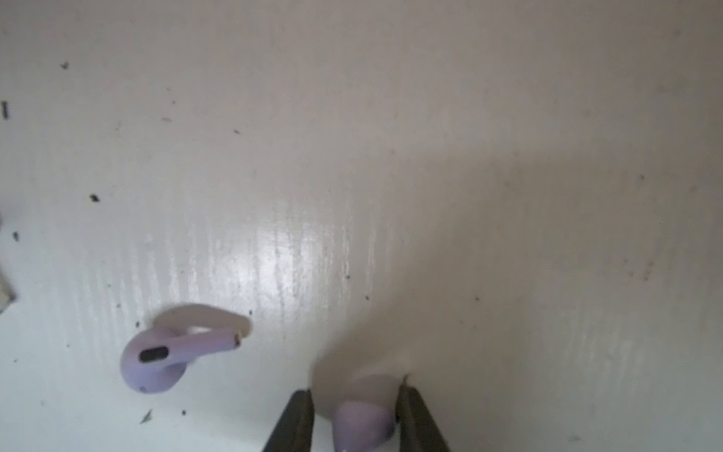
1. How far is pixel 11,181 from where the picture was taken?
9.4 cm.
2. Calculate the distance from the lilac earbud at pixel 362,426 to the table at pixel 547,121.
8.3 cm.
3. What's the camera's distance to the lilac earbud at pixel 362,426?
9.5 cm.
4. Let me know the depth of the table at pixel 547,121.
7.6 cm.
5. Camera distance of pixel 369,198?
8.5 cm.
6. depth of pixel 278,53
7.7 cm.
